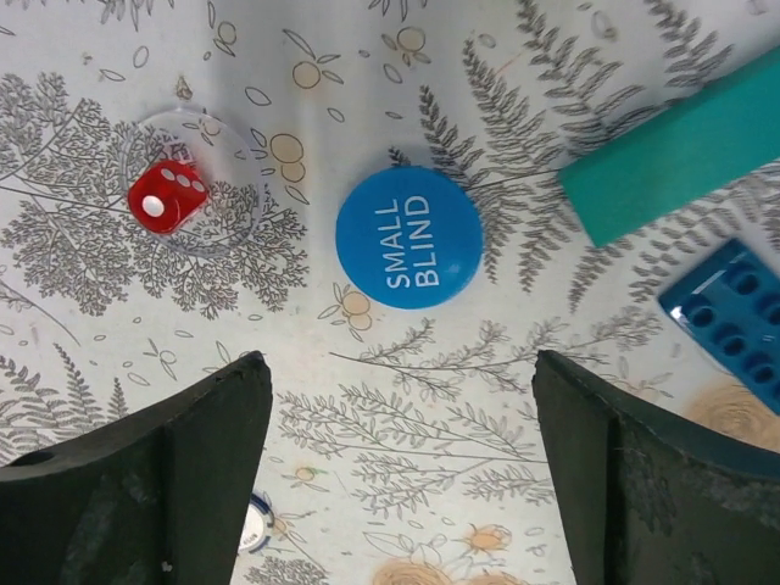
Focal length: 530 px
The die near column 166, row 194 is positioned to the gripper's left.
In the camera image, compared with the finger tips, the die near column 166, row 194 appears higher.
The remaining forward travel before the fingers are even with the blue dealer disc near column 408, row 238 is 4.7 centimeters.
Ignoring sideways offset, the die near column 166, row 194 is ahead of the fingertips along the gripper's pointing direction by 4.6 centimeters.
